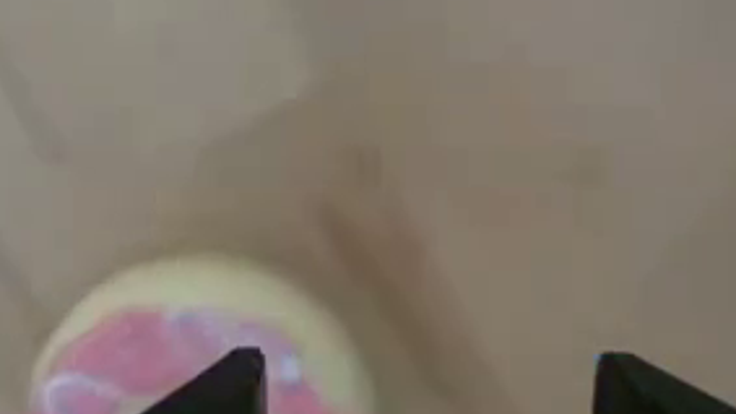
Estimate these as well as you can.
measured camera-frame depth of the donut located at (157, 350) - 204 mm
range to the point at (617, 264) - 217 mm
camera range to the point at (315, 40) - 207 mm
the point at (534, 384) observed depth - 226 mm
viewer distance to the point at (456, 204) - 215 mm
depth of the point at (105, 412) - 205 mm
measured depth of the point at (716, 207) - 213 mm
